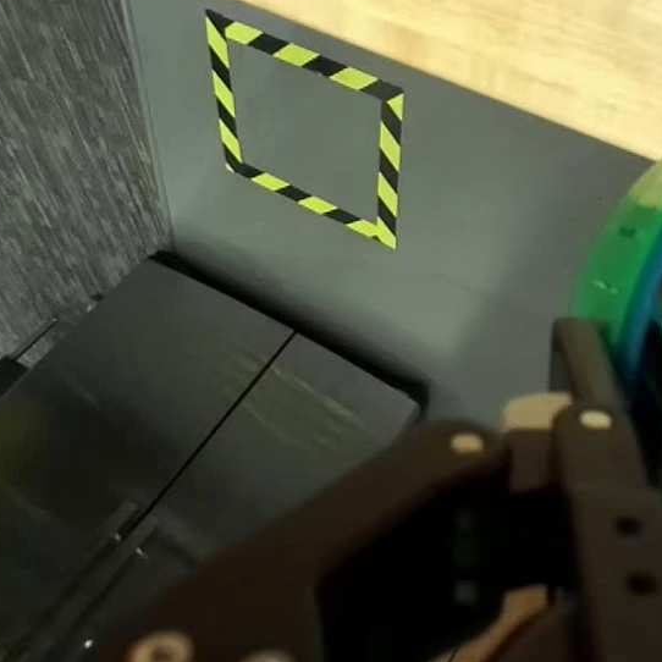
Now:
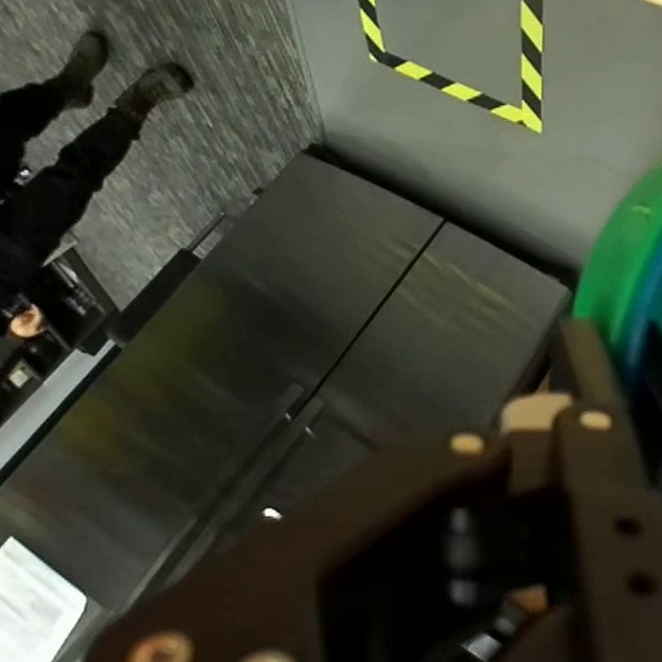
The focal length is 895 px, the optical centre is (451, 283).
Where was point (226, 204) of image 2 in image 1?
[60, 310]
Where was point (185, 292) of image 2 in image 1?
[6, 403]
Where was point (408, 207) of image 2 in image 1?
[257, 317]
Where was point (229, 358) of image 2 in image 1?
[52, 474]
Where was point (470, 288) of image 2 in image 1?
[318, 403]
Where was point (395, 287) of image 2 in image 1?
[239, 400]
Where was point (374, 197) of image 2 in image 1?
[222, 307]
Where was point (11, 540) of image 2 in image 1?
out of view
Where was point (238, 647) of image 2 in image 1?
on the gripper
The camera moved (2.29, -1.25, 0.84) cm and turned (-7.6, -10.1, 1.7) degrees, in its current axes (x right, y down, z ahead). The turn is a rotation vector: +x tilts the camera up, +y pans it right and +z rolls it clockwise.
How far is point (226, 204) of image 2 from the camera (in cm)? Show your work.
Same point in image 1: (60, 310)
Lens distortion: small
Without the rotation = (60, 310) rotated by (7.6, 10.1, -1.7) degrees = (234, 201)
Disparity in x = 234 - 226 = 8 px, too small to triangulate
Depth by eye: about 325.2 cm
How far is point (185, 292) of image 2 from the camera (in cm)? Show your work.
Same point in image 1: (6, 403)
Lens distortion: small
Without the rotation = (6, 403) rotated by (7.6, 10.1, -1.7) degrees = (194, 289)
Disparity in x = 194 - 185 = 9 px, too small to triangulate
Depth by eye: about 238.7 cm
